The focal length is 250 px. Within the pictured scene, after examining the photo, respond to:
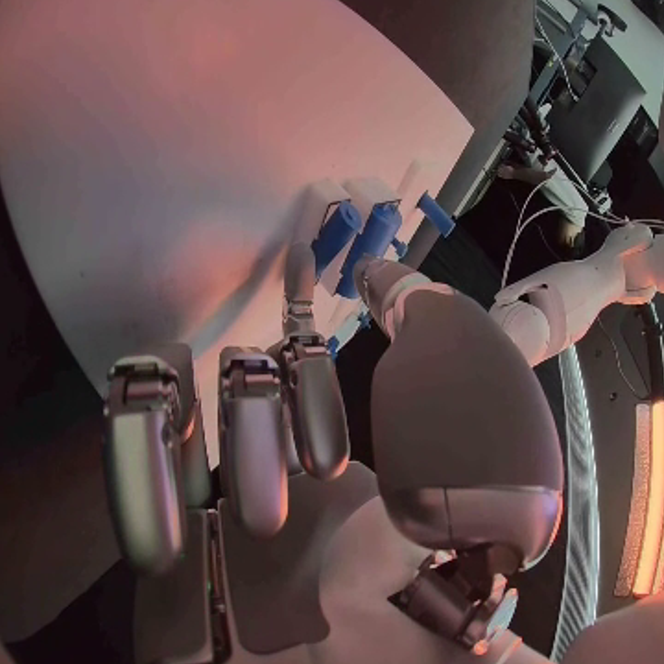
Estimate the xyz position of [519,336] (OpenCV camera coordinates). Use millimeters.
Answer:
(250, 7, 276)

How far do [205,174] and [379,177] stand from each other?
0.115 metres

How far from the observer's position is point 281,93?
0.066m

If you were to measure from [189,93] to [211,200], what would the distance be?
3.1cm

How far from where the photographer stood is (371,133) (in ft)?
0.368

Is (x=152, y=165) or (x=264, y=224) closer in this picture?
(x=152, y=165)

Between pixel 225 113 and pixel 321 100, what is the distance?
3.9 cm

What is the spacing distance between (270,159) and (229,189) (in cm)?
1.7

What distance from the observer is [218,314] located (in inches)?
4.55

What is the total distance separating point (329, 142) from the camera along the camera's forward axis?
0.317ft

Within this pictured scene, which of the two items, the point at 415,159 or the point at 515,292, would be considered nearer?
the point at 415,159

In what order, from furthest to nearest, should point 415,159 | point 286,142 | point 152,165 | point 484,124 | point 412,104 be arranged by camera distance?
point 484,124
point 415,159
point 412,104
point 286,142
point 152,165

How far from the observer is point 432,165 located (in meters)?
0.202

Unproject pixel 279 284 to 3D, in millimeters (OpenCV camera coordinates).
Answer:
(-31, -22, 144)

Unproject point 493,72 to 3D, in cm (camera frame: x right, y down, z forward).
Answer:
(16.8, -21.9, 17.1)

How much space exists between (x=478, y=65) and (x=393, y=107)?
0.432ft

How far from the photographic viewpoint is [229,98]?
0.183 ft

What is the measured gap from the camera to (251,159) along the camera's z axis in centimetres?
7.6

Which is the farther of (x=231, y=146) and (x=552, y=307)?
(x=552, y=307)

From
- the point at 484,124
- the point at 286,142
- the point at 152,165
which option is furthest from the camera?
the point at 484,124

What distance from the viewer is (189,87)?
1.80 inches

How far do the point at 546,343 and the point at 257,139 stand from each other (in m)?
0.385

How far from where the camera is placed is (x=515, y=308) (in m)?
0.290
